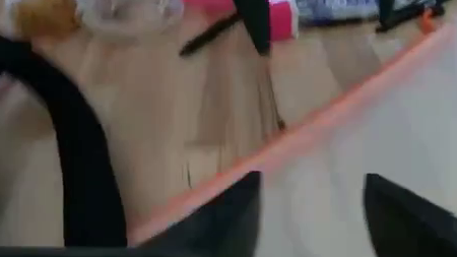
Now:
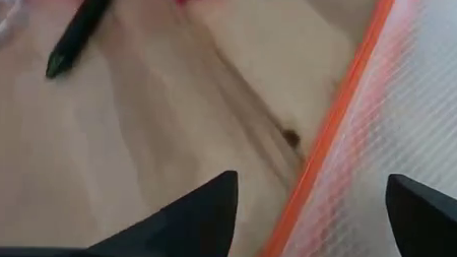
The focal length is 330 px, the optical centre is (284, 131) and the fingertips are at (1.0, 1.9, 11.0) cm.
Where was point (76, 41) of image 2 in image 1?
[199, 42]
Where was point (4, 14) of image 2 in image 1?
[171, 17]
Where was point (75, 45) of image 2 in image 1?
[198, 43]
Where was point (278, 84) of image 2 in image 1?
[290, 99]
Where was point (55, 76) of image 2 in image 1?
[181, 55]
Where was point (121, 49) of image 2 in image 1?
[220, 54]
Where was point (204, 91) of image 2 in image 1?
[250, 91]
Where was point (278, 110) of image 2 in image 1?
[282, 110]
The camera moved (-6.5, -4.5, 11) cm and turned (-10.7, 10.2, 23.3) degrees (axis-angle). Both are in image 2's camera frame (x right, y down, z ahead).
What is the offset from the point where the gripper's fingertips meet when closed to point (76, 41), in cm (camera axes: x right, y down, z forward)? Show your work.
Same point in image 1: (199, 42)
Lens distortion: small, but there's too little parallax to triangulate reliably
Estimated depth ≈ 20.0 cm
Right of the camera ≈ -12.8 cm
Down from the camera ≈ -5.5 cm
From the fingertips = (right, down, depth) - fingertips = (-12.8, -5.5, 20.0) - (1.0, 1.9, 11.0) = (-13.8, -7.4, 9.0) cm
Would the fingertips close on that exact spot? no
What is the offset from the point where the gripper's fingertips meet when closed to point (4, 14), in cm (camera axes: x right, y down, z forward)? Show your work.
Same point in image 1: (171, 17)
Lens distortion: small
With the camera's turn undone = (171, 17) rotated by (10.7, -10.2, -23.3) degrees = (32, 8)
Disparity in x = 32 - 4 = 28 px
Pixels from centre = 32 - 284 = -252 px
Depth = (focal length × move right - pixels from centre × move ahead) / disparity = (330 × (-6.5) - (-252) × 11) / 28 = (-2145 - (-2772)) / 28 = 627 / 28 = 22.4 cm
Right of the camera ≈ -19.3 cm
Down from the camera ≈ -8.1 cm
From the fingertips = (right, down, depth) - fingertips = (-19.3, -8.1, 22.4) - (1.0, 1.9, 11.0) = (-20.3, -10.0, 11.4) cm
Would the fingertips close on that exact spot? no
